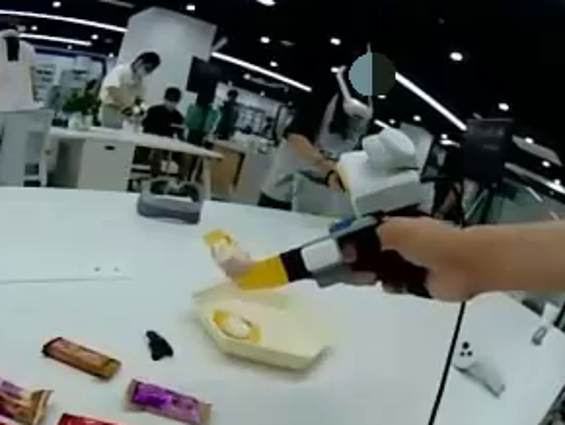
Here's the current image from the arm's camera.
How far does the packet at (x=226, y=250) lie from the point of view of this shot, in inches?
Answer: Roughly 15.6 inches
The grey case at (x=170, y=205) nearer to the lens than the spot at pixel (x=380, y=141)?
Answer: No
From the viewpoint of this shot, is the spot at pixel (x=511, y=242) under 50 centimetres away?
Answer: Yes
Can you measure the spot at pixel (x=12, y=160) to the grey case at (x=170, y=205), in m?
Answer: Roughly 1.751 metres
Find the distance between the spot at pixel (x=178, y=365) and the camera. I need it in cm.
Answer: Roughly 44.4 centimetres
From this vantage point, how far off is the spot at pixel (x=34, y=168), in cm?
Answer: Roughly 247.8 centimetres
